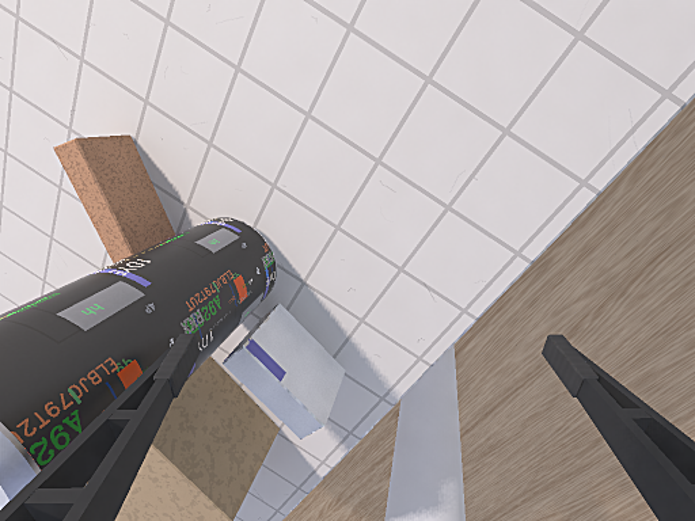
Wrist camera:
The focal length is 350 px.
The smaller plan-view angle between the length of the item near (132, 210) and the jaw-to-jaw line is 73°.
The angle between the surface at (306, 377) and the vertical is 0°.
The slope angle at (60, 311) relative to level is 90°.
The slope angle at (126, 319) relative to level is 90°.
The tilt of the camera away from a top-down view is 26°.
